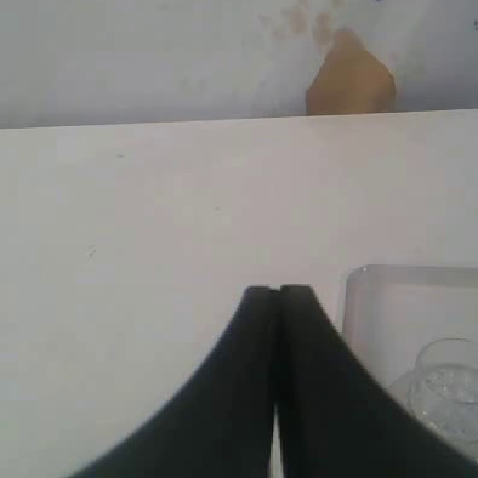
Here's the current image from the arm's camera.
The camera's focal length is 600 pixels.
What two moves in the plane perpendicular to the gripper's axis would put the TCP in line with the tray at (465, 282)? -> Right by 13.8 cm / down by 15.8 cm
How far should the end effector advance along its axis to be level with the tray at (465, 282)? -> Around 26.7 cm
